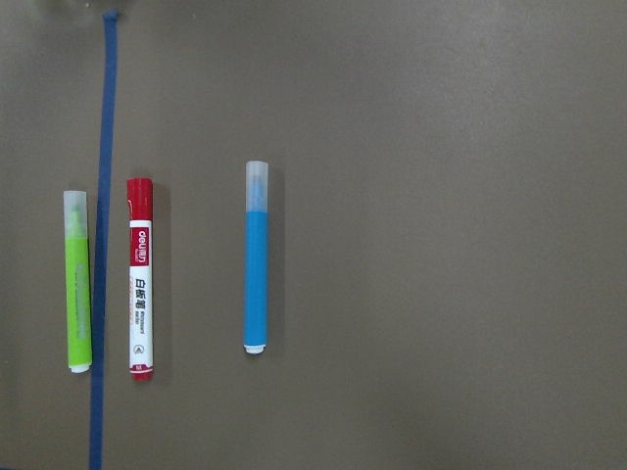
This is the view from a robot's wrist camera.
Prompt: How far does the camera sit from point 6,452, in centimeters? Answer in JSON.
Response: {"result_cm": 34.1}

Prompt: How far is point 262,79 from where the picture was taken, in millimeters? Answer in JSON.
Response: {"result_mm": 330}

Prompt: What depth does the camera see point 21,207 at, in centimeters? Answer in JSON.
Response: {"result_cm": 35.2}

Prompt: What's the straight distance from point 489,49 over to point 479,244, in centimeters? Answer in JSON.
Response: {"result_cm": 13.4}

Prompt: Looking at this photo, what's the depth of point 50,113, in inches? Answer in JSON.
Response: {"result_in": 13.9}

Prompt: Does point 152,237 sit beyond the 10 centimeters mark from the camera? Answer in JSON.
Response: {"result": true}

